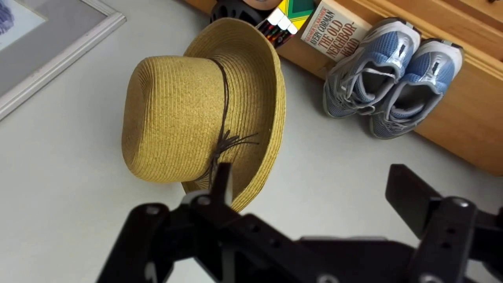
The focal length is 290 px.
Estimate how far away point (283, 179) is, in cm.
63.0
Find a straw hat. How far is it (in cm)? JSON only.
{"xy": [205, 110], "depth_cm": 31.7}
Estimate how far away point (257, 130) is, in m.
0.33
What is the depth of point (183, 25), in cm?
76.1
